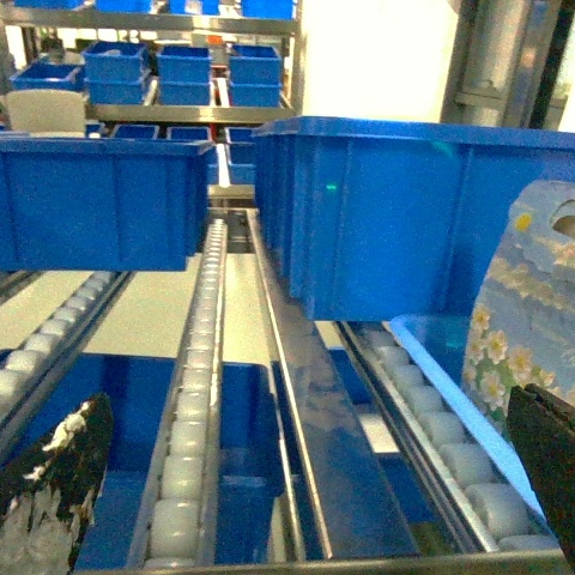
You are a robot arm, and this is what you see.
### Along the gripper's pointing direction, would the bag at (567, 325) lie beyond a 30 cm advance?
No

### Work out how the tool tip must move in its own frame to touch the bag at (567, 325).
Right: 15.9 cm, then down: 8.1 cm, then forward: 14.6 cm

